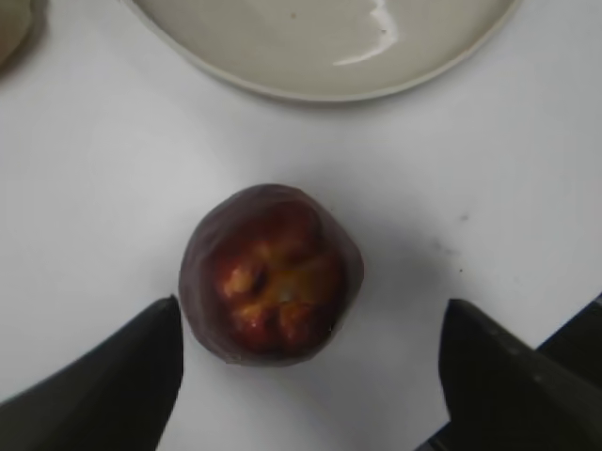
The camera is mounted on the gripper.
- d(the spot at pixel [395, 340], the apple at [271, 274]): 11.1 cm
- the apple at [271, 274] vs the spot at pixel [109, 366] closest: The spot at pixel [109, 366]
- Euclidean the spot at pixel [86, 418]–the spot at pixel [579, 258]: 22.7 cm
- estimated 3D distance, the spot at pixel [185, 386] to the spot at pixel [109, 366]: 14.2 cm
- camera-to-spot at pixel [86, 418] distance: 7.1 cm
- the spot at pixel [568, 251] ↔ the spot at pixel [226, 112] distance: 17.5 cm
